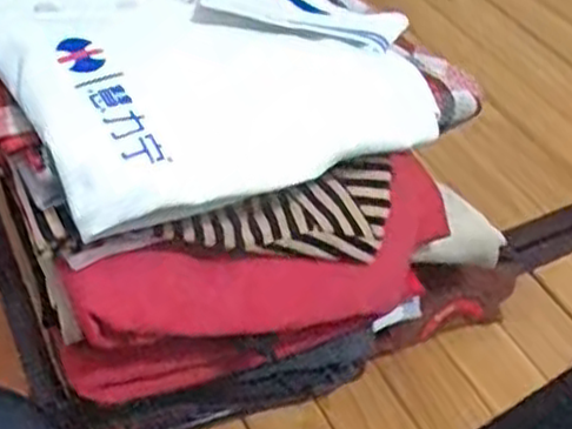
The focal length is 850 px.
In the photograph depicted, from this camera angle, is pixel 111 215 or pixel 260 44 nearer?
pixel 111 215

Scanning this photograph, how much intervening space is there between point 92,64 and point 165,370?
0.555 feet

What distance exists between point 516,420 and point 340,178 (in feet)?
0.720

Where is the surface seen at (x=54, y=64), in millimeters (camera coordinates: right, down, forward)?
(-113, -74, 407)

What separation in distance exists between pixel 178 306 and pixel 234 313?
0.104ft

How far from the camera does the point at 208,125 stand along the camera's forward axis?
40.7cm

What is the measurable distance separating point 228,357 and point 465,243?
0.167 m

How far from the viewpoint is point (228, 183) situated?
0.396m

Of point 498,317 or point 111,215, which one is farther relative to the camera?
point 498,317

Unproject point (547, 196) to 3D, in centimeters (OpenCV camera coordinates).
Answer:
(22.1, -1.5, 73.2)

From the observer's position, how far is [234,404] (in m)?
0.542

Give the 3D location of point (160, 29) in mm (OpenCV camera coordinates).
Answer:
(-70, -103, 465)

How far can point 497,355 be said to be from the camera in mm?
599

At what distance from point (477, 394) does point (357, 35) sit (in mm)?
254

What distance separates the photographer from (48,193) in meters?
0.399

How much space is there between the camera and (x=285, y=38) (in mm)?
475

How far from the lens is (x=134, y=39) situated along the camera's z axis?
0.448 m

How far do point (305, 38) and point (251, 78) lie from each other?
49mm

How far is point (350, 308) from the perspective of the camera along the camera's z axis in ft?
1.551

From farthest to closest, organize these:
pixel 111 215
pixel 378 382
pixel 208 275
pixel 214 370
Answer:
pixel 378 382
pixel 214 370
pixel 208 275
pixel 111 215

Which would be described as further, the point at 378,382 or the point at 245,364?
the point at 378,382

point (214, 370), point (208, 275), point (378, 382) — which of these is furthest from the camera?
point (378, 382)

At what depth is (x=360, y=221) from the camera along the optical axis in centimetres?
45.5
